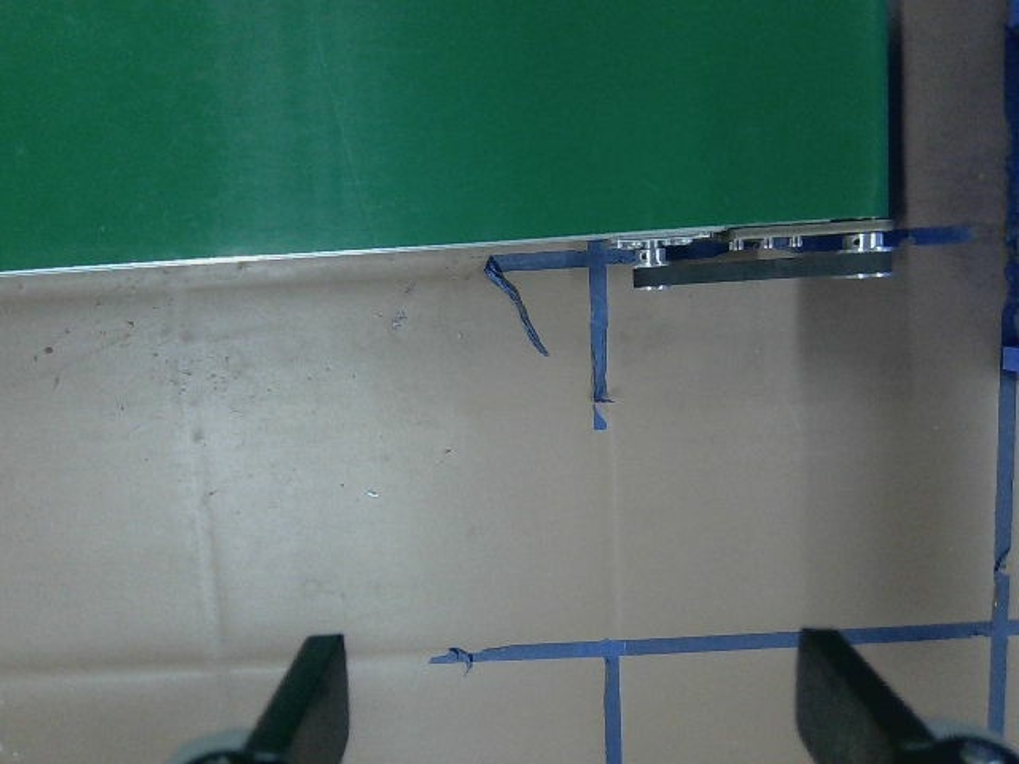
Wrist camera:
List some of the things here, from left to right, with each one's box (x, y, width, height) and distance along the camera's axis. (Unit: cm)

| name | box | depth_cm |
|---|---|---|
| blue tape | [430, 621, 562, 43] | 45.3 |
| blue tape | [484, 258, 65, 99] | 43.2 |
| blue tape | [495, 248, 140, 24] | 43.1 |
| blue tape | [588, 242, 23, 188] | 42.9 |
| blue tape | [603, 657, 20, 107] | 46.3 |
| blue tape | [884, 226, 89, 21] | 42.5 |

